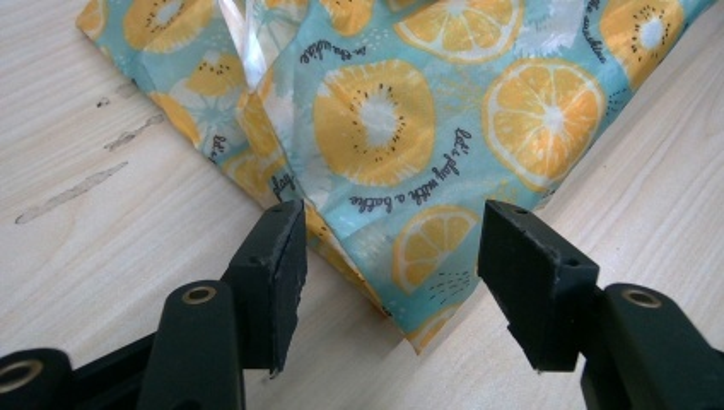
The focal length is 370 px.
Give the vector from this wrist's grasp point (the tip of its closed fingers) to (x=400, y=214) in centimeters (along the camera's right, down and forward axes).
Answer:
(0.4, -0.4, 2.1)

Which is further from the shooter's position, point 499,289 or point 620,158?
point 620,158

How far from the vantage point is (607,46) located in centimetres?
14.6

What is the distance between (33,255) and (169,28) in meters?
0.118

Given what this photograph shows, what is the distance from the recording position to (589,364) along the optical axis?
0.226ft

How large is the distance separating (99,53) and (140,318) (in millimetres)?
138

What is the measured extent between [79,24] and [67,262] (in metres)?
0.120

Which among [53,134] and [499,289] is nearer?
[499,289]

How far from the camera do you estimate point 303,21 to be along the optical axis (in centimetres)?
14.0

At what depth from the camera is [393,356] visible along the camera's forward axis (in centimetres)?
15.4

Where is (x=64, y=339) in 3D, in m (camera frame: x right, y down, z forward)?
(-0.116, 0.052, 0.142)

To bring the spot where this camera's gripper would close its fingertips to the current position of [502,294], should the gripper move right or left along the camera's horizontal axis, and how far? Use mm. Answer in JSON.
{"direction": "right", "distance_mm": 25}

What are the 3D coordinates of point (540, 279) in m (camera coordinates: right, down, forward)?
(0.036, 0.015, 0.075)

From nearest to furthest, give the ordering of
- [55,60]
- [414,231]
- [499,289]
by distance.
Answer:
[499,289] < [414,231] < [55,60]

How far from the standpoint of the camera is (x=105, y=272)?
0.152 meters

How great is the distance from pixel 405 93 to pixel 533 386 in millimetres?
132

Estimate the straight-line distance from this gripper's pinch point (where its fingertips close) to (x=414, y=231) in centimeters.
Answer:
2.3

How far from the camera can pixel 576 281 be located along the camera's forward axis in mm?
70

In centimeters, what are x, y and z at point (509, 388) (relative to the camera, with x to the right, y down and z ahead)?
(6.2, 7.7, 15.4)

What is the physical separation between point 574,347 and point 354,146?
0.095 metres

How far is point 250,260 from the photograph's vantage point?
0.238ft

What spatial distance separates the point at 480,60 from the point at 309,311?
0.121 meters

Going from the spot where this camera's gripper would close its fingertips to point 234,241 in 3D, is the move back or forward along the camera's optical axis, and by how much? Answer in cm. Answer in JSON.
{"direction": "forward", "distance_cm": 5.0}

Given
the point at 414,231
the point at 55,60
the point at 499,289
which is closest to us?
the point at 499,289

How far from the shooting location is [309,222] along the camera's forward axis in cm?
13.5

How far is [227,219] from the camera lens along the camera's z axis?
0.545 ft
